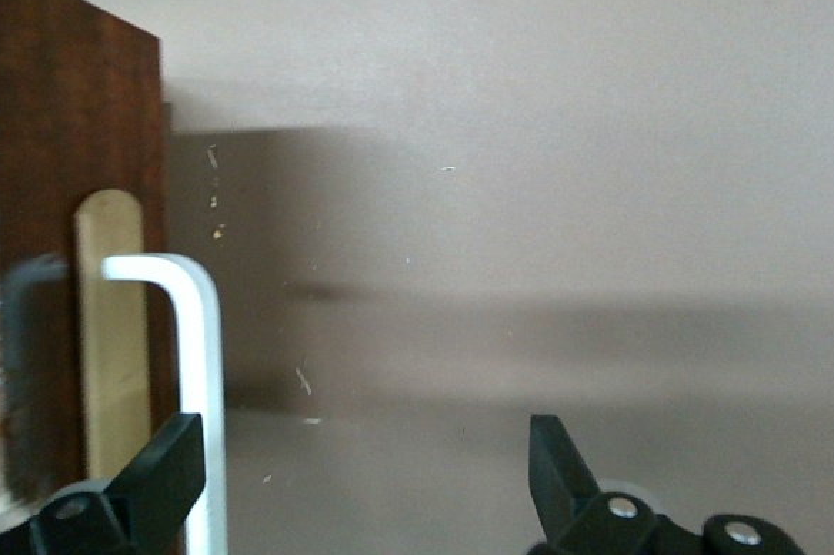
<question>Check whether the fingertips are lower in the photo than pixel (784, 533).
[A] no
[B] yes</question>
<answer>A</answer>
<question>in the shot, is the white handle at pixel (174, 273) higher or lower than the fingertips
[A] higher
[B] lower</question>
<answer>A</answer>
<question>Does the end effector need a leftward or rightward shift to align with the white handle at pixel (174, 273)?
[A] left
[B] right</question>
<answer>A</answer>
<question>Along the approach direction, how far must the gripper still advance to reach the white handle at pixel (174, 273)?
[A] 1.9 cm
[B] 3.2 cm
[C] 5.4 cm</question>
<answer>A</answer>
